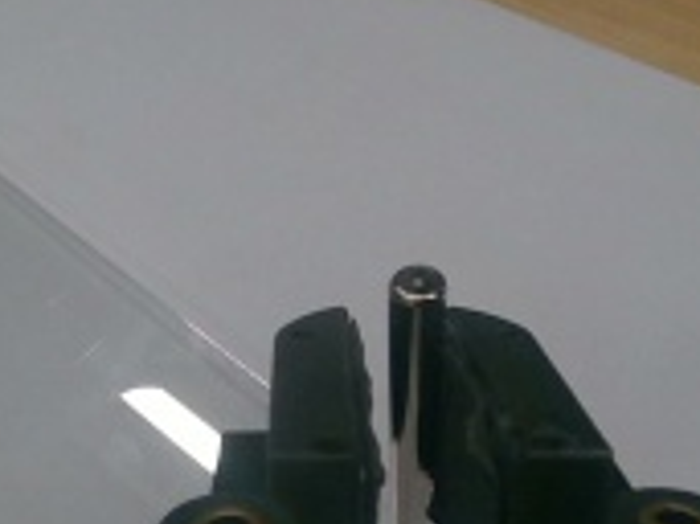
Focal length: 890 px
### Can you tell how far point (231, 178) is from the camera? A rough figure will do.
22 cm

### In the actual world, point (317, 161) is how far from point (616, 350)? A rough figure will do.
9 cm

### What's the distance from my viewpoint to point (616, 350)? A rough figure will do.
18 cm

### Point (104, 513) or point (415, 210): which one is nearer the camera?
point (104, 513)

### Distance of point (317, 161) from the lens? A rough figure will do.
23 cm

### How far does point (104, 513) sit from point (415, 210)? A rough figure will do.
10 cm

